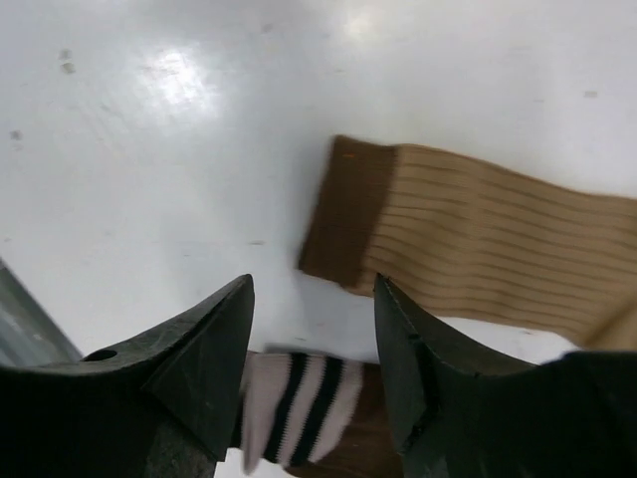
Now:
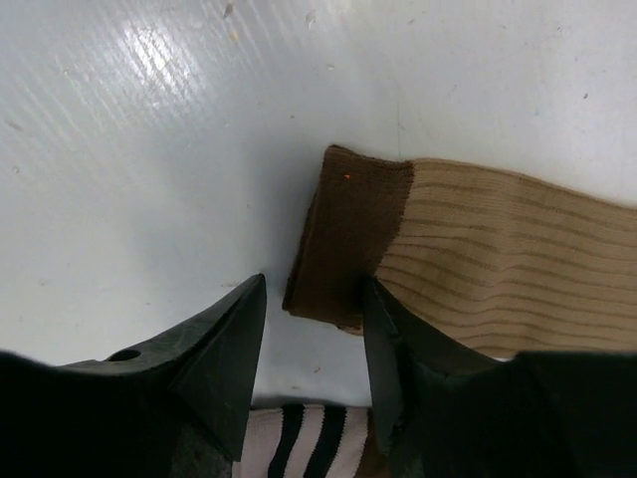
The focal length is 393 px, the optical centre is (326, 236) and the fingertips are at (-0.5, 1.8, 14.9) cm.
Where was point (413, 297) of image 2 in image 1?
[403, 260]
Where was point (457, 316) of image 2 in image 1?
[439, 277]
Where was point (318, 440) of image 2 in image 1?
[320, 386]
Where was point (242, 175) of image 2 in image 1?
[269, 152]
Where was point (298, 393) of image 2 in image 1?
[304, 342]
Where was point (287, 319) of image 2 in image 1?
[300, 276]
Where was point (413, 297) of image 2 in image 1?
[402, 260]
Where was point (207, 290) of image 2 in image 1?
[236, 246]
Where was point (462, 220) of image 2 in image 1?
[438, 195]
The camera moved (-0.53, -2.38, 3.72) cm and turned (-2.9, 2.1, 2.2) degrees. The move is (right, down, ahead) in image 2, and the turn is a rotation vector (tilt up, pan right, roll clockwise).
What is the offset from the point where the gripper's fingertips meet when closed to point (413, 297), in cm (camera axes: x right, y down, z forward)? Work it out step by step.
In image 1: (403, 260)
Lens distortion: small
Corrected for the turn = (403, 260) rotated by (2.9, -2.1, -2.2) degrees = (389, 237)
Shift in y = 237 - 297 = -60 px
Pixels from centre = 237 - 236 = 1 px
Depth = (focal length · move down - pixels from centre · move ahead) / shift = (393 · (-2.38) - 1 · 3.72) / (-60) = (-935.34 - 3.72) / (-60) = -939.06 / (-60) = 15.7 cm
Right of the camera = (x - centre x) · depth / focal length = (413 - 326) · 15.7 / 393 = 3.5 cm
Down from the camera = (y - centre y) · depth / focal length = (297 - 236) · 15.7 / 393 = 2.4 cm
Offset = (right, down, depth) - fingertips = (3.5, 2.4, 15.7) - (-0.5, 1.8, 14.9) = (4.0, 0.6, 0.8) cm
Would closing now pinch that exact spot? maybe
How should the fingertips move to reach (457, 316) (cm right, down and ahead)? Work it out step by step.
In image 1: (439, 277)
Lens distortion: small
Corrected for the turn = (439, 277) rotated by (2.9, -2.1, -2.2) degrees = (424, 253)
Shift in y = 253 - 316 = -63 px
Pixels from centre = 253 - 236 = 17 px
Depth = (focal length · move down - pixels from centre · move ahead) / shift = (393 · (-2.38) - 17 · 3.72) / (-63) = (-935.34 - 63.24) / (-63) = -998.58 / (-63) = 15.9 cm
Right of the camera = (x - centre x) · depth / focal length = (457 - 326) · 15.9 / 393 = 5.3 cm
Down from the camera = (y - centre y) · depth / focal length = (316 - 236) · 15.9 / 393 = 3.2 cm
Offset = (right, down, depth) - fingertips = (5.3, 3.2, 15.9) - (-0.5, 1.8, 14.9) = (5.8, 1.4, 1.0) cm
Would closing now pinch that exact spot? no
